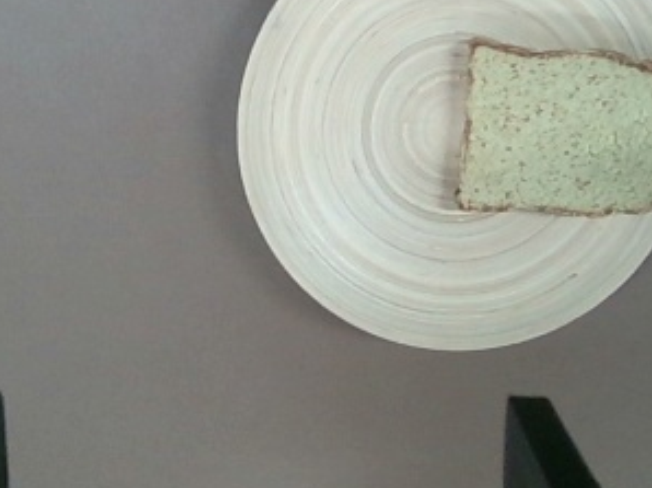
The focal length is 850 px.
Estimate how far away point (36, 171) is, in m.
0.617
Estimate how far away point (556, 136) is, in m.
0.567
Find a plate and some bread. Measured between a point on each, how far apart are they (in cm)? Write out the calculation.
Plate: pixel (353, 99), depth ~ 59.1 cm
Bread: pixel (576, 132), depth ~ 56.3 cm
Difference in the image plane ~ 14.9 cm
Depth difference = 59.1 - 56.3 = 2.8 cm
Distance = sqrt(difference in the image plane**2 + depth difference**2) = sqrt(14.9**2 + 2.8**2) = 15.2 cm
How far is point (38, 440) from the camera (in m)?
0.643
